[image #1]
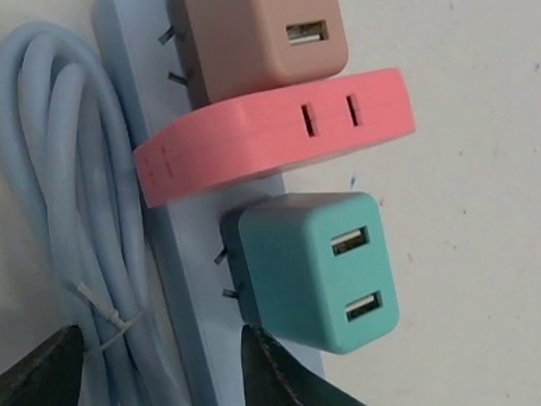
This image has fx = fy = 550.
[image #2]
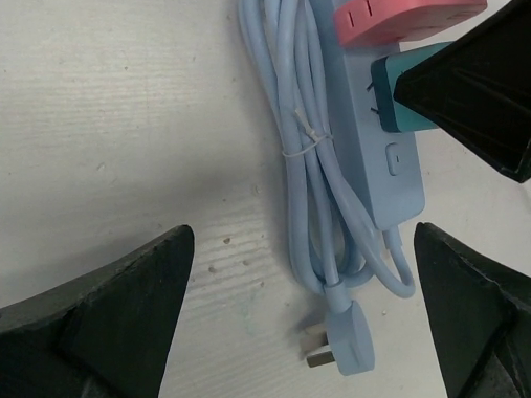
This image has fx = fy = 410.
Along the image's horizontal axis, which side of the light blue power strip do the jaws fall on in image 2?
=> left
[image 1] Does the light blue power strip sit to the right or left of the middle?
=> left
